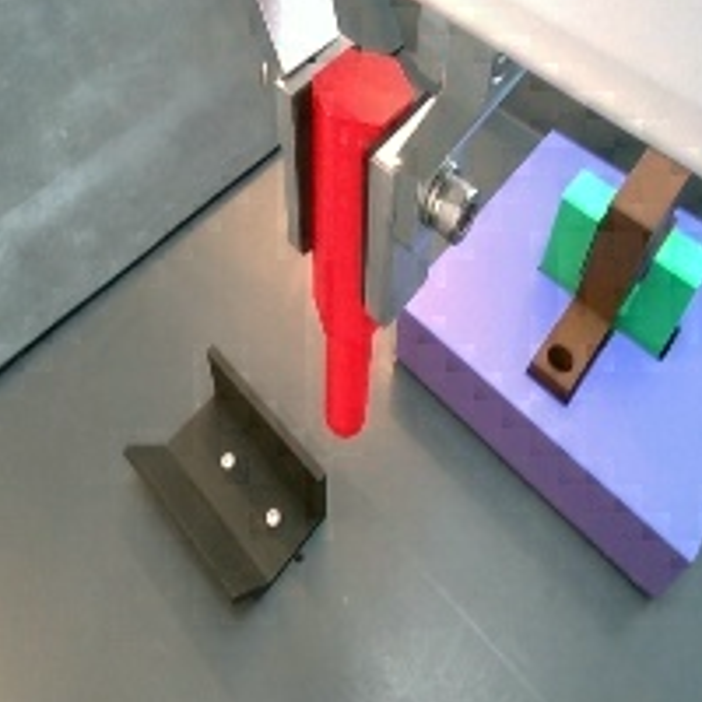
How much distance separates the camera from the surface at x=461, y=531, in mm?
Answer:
Roughly 397 mm
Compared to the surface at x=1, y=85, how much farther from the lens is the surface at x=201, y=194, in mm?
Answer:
Roughly 90 mm
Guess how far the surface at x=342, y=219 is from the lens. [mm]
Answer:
Roughly 133 mm
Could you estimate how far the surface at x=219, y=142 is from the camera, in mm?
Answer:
Roughly 559 mm
